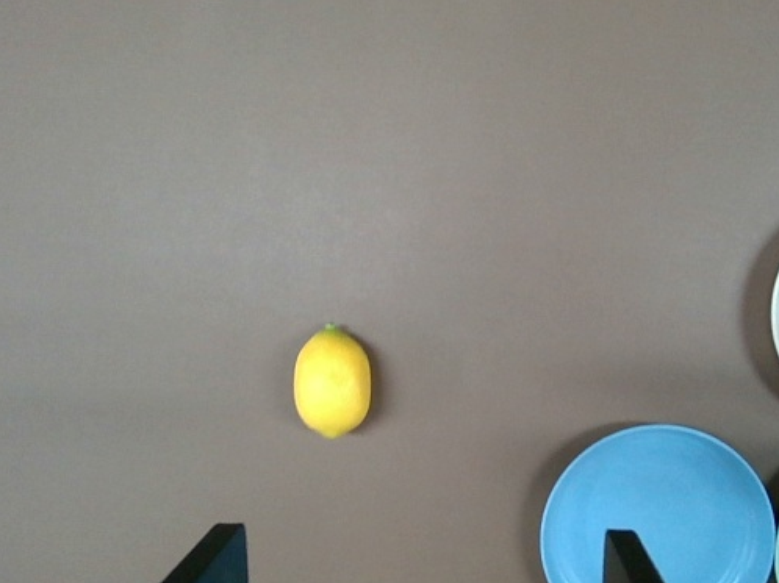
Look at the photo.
In photo terms, if a rope tied to the blue plate located at (670, 483) is pulled rightwards, does the blue plate located at (670, 483) move away from the centre or toward the centre? Answer: Away from the centre.
If the left and right halves of the photo were swapped, would the blue plate located at (670, 483) end up in the right half? Answer: No.
